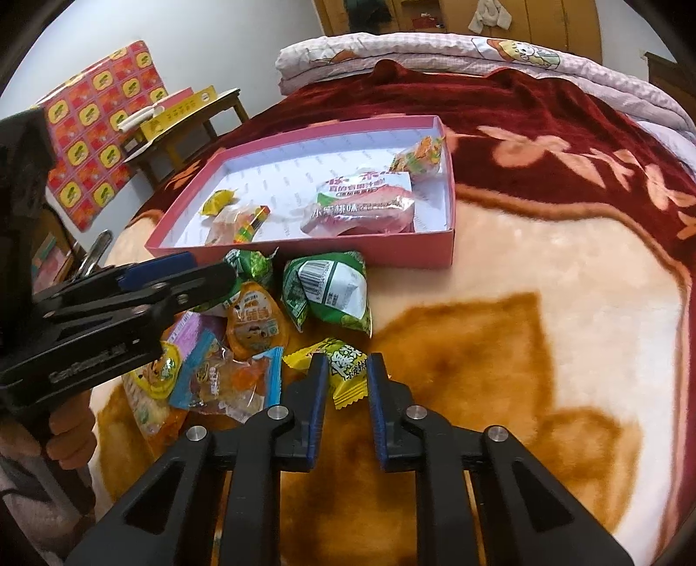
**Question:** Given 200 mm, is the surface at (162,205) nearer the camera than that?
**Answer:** no

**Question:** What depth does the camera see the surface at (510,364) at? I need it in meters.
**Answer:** 0.116

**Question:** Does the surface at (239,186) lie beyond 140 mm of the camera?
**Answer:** yes

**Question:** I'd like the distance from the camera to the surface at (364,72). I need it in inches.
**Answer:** 29.2

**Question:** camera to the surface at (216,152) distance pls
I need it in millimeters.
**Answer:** 417

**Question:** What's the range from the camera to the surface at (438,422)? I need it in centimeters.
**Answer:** 7.2

